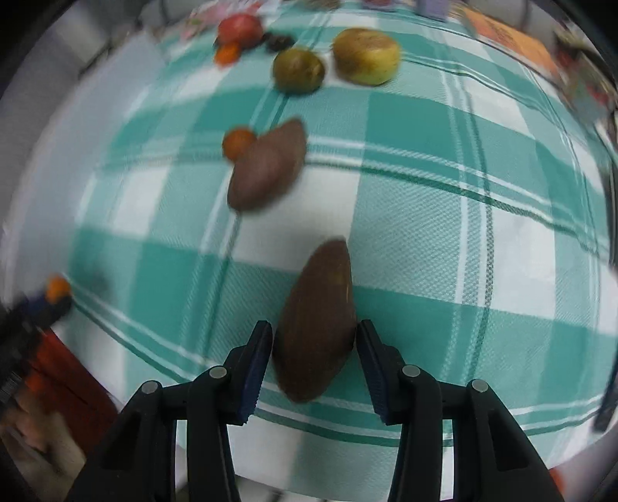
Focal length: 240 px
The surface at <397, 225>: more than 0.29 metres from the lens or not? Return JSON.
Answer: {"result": false}
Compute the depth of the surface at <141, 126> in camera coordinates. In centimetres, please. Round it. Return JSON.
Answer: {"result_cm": 22}
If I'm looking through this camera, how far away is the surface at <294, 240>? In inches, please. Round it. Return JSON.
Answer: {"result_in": 6}
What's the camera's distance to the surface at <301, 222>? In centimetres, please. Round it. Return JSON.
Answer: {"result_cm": 16}
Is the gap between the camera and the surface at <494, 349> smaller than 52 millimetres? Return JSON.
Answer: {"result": false}
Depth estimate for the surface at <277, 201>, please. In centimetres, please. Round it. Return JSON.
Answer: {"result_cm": 16}
